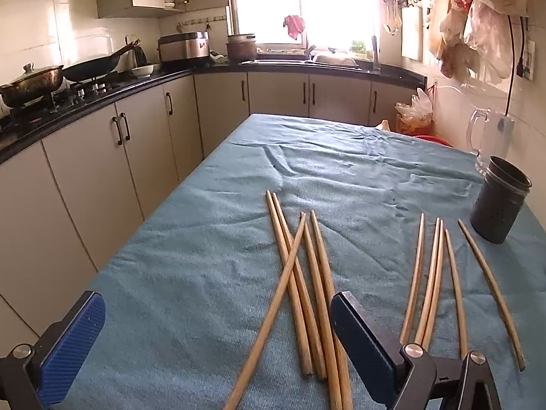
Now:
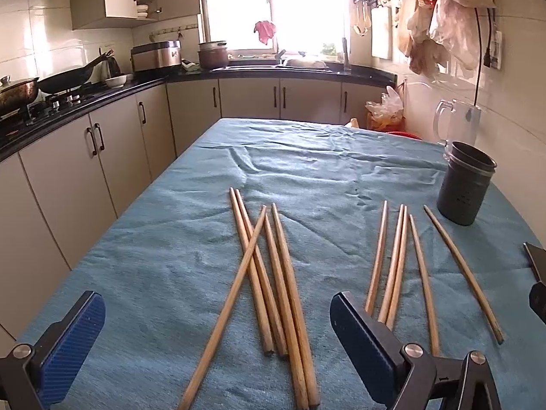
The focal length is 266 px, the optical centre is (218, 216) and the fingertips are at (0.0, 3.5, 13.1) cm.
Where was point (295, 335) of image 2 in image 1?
[335, 356]
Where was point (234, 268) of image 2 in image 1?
[273, 280]
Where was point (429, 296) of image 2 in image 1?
[461, 318]
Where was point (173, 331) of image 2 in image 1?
[208, 348]
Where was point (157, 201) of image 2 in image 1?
[189, 202]
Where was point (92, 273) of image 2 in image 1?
[119, 278]
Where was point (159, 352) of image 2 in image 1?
[192, 370]
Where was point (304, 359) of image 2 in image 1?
[342, 382]
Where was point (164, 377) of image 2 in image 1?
[197, 398]
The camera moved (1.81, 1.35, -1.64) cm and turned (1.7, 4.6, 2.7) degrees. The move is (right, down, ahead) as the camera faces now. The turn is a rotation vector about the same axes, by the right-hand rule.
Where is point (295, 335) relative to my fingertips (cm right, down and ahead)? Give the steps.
Same point in image 1: (335, 356)
Lens distortion: too large to triangulate
Depth by eye ≈ 17.5 cm
Right of the camera ≈ 5.7 cm
Down from the camera ≈ 8.7 cm
Offset = (right, down, depth) − fingertips = (5.7, 8.7, 17.5) − (0.0, 3.5, 13.1) = (5.7, 5.2, 4.4) cm
Between the fingers? no
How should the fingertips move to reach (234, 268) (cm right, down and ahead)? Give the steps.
Same point in image 1: (273, 280)
Lens distortion: too large to triangulate
Depth by eye ≈ 24.7 cm
Right of the camera = (x − centre x) × depth / focal length = (234 − 218) × 24.7 / 266 = 1.5 cm
Down from the camera = (y − centre y) × depth / focal length = (268 − 216) × 24.7 / 266 = 4.8 cm
Offset = (right, down, depth) − fingertips = (1.5, 4.8, 24.7) − (0.0, 3.5, 13.1) = (1.5, 1.3, 11.6) cm
Between the fingers? no
